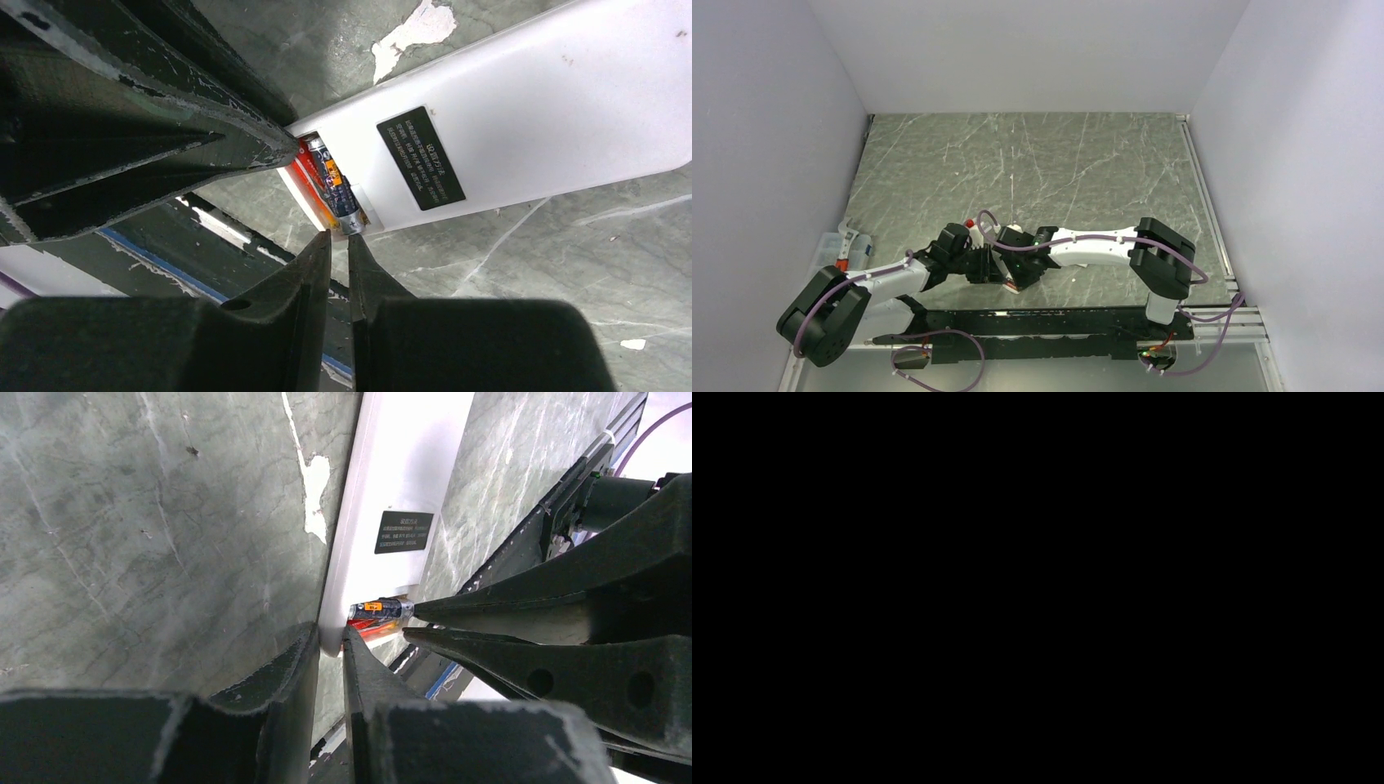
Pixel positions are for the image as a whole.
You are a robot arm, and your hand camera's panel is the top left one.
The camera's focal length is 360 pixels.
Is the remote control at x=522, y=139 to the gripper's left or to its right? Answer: right
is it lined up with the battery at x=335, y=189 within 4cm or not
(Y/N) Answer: Y
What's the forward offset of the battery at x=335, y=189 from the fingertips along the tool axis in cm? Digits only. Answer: 0.8
